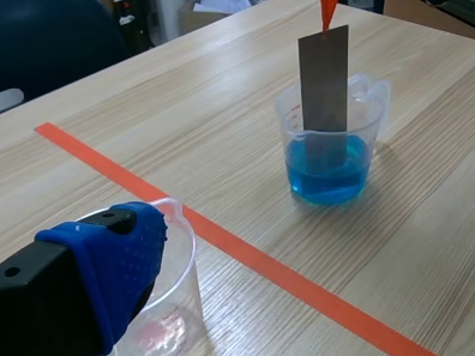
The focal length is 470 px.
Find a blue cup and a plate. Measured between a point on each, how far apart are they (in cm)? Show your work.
Blue cup: pixel (330, 151), depth ≈ 39.3 cm
Plate: pixel (324, 84), depth ≈ 38.9 cm
Gap in the image plane ≈ 5.5 cm
Depth gap = 39.3 - 38.9 = 0.4 cm
Straight-line distance = √(gap in the image plane² + depth gap²) = √(5.5² + 0.4²) = 5.5 cm
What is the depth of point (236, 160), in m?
0.494
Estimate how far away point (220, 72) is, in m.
0.637
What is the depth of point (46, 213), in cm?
43.4
